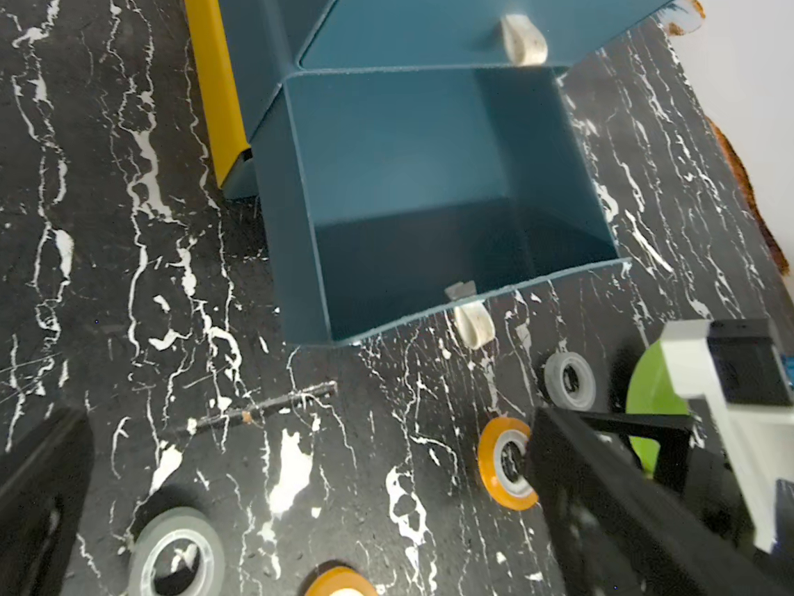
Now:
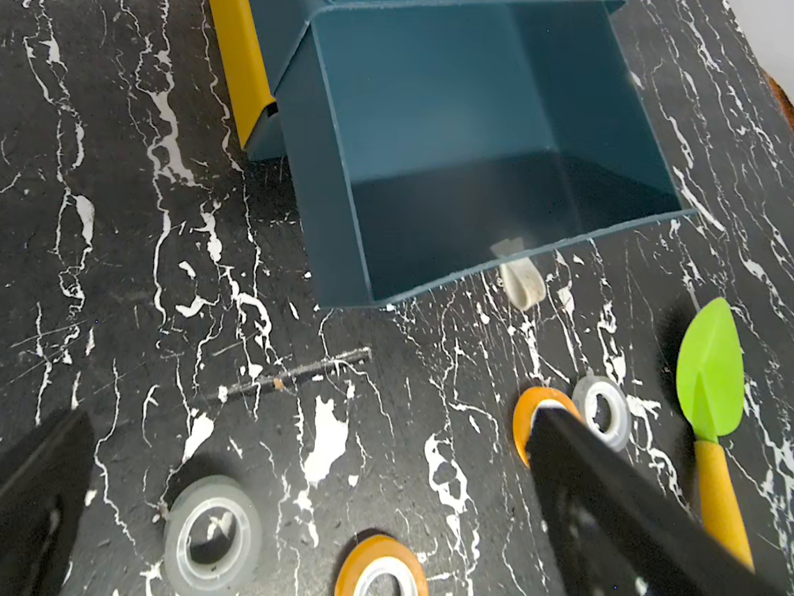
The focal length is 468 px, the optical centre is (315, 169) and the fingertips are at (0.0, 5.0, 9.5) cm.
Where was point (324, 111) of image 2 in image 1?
[293, 165]
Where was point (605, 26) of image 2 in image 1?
[553, 88]
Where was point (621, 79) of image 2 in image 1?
[567, 137]
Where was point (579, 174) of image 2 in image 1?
[530, 221]
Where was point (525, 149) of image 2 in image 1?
[483, 196]
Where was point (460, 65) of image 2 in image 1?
[424, 116]
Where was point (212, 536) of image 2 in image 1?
[176, 569]
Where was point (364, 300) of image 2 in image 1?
[324, 340]
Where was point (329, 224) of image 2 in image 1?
[294, 267]
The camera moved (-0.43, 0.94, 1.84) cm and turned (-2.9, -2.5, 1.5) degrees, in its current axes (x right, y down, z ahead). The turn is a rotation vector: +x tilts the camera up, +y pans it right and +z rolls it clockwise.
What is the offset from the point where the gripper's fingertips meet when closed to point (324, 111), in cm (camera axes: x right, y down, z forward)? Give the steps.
In image 1: (293, 165)
Lens distortion: small, but non-square pixels can throw off triangulation
Depth by eye ≈ 18.5 cm
Right of the camera ≈ 0.4 cm
Down from the camera ≈ -2.1 cm
Offset = (right, down, depth) − fingertips = (0.4, -2.1, 18.5) − (0.0, 5.0, 9.5) = (0.4, -7.1, 9.0) cm
Between the fingers? no
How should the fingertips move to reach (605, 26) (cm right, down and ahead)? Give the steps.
In image 1: (553, 88)
Lens distortion: small, but non-square pixels can throw off triangulation
Depth by eye ≈ 25.7 cm
Right of the camera ≈ 16.0 cm
Down from the camera ≈ -7.4 cm
Offset = (right, down, depth) − fingertips = (16.0, -7.4, 25.7) − (0.0, 5.0, 9.5) = (16.0, -12.4, 16.2) cm
Between the fingers? no
